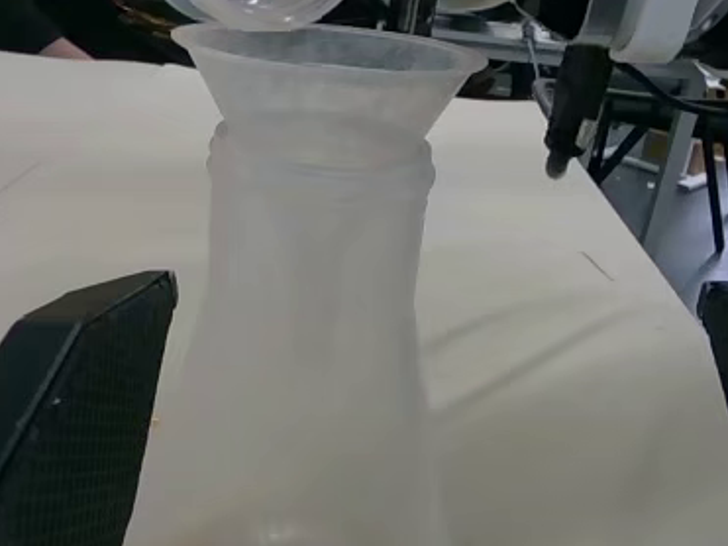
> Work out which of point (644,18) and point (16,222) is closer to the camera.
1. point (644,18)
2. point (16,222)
1. point (644,18)
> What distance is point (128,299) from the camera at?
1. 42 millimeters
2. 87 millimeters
2. 87 millimeters
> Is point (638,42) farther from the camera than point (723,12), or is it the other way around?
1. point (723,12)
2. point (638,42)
1. point (723,12)
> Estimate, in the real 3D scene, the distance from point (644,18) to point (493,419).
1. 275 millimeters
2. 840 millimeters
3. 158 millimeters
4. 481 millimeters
3. 158 millimeters
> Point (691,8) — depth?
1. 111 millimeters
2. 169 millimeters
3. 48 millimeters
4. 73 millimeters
2. 169 millimeters
